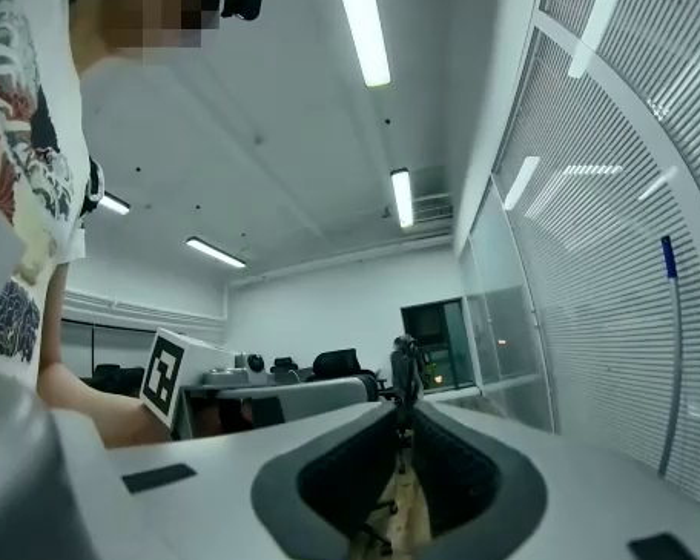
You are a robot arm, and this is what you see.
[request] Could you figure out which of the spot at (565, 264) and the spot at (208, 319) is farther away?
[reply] It's the spot at (208, 319).
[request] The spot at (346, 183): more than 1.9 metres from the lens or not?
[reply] Yes
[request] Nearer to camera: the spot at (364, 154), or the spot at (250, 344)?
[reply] The closer one is the spot at (364, 154).
